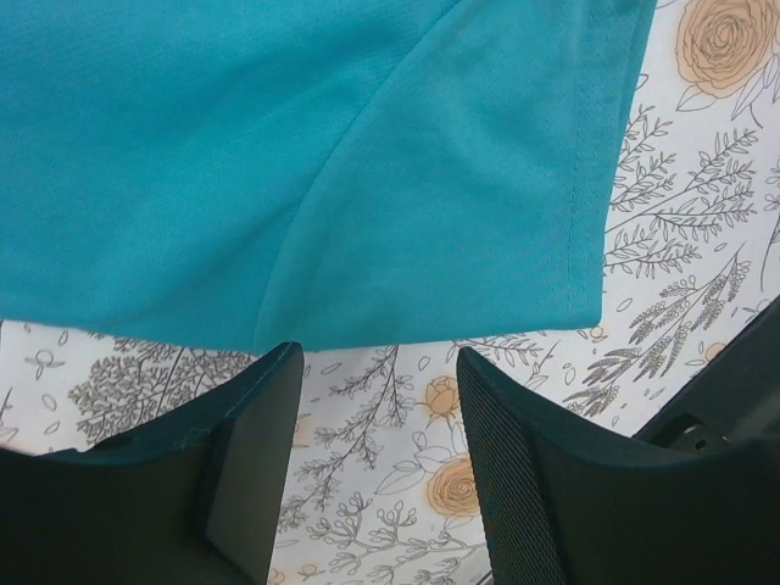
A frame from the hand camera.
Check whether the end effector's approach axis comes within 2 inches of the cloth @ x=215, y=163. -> No.
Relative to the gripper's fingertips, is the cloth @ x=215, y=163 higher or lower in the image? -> Higher.
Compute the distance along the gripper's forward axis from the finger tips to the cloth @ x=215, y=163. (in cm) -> 5.0 centimeters.
